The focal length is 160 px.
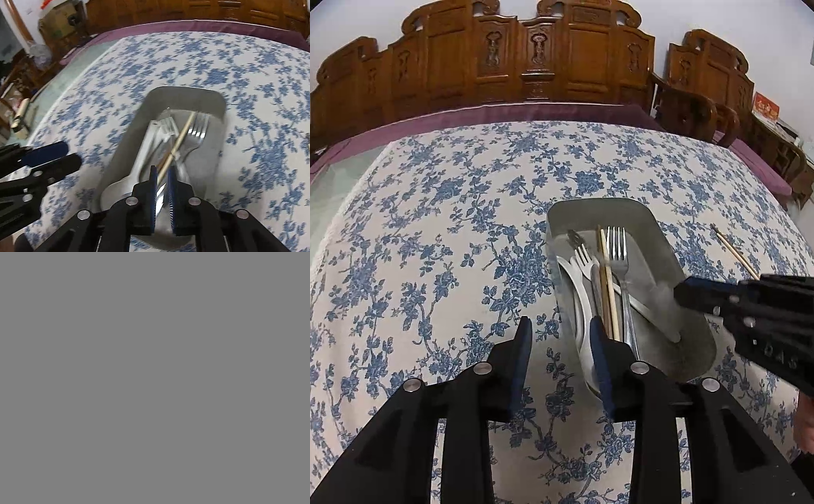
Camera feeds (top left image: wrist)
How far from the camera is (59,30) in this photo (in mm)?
1245

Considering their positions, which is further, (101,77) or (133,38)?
(133,38)

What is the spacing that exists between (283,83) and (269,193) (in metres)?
0.244

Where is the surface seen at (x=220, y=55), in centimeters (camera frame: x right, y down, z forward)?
(16.9, -18.7, 35.2)

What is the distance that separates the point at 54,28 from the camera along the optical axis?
1.221 meters

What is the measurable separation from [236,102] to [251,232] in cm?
24.6

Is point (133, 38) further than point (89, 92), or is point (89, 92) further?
point (133, 38)

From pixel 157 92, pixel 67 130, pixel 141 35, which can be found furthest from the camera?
pixel 141 35

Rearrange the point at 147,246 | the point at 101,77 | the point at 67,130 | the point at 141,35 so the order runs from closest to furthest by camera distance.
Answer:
the point at 147,246 < the point at 67,130 < the point at 101,77 < the point at 141,35

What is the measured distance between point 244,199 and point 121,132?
0.232 m

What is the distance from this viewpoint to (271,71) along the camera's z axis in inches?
10.70

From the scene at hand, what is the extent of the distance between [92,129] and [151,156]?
0.160 metres

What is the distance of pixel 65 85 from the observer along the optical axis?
1.744 ft

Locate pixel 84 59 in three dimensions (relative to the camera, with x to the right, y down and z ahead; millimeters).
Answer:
(-348, -328, 652)

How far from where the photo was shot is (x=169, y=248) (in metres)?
0.146

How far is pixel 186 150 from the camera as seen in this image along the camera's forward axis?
220mm

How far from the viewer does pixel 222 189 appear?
17.5 centimetres

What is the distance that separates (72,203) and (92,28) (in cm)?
189.9

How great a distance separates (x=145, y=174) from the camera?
0.686 feet

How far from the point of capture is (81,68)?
57.5 cm

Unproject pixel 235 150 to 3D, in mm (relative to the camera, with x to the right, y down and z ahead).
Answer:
(115, 35, 200)

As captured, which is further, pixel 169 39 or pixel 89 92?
pixel 169 39

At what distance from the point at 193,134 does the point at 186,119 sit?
3.4cm
